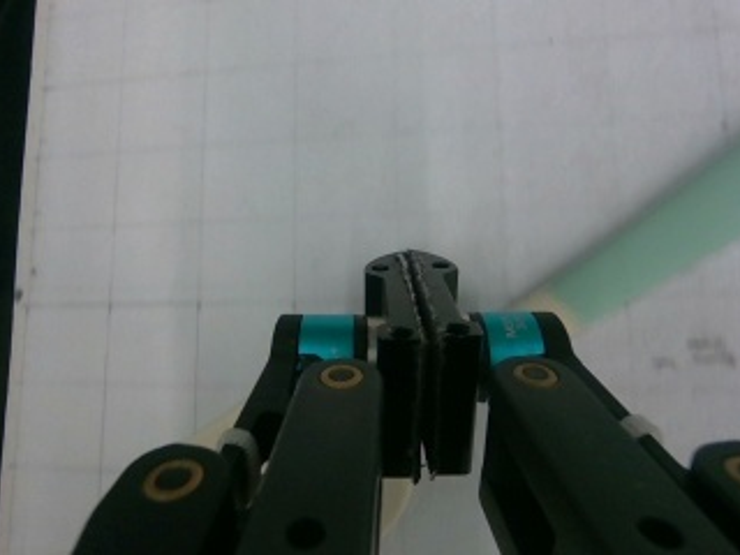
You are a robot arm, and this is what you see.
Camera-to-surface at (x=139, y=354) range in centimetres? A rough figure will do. 12cm
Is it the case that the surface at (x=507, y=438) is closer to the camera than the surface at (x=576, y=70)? Yes
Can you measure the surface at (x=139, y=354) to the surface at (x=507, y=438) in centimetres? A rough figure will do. 9cm
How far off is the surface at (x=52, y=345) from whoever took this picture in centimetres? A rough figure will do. 12cm
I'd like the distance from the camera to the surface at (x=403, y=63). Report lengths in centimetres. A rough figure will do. 12cm
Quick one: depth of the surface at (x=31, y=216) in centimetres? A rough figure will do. 13cm
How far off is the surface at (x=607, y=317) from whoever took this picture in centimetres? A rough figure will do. 11cm
